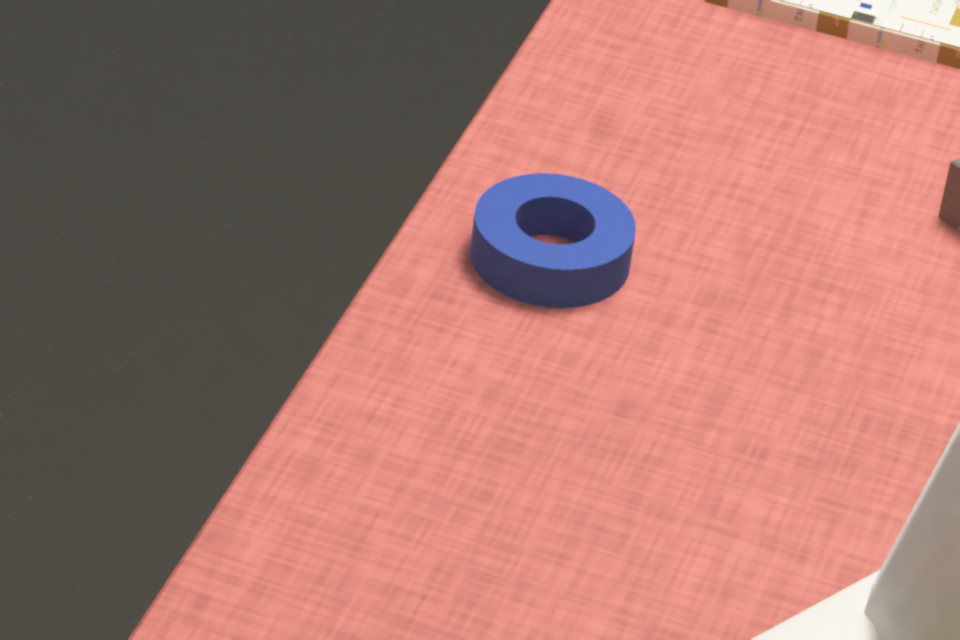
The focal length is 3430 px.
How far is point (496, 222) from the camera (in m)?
1.348
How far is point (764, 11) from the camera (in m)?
1.521
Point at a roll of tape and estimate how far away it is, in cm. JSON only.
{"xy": [547, 263], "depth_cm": 133.0}
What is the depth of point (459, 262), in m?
1.357
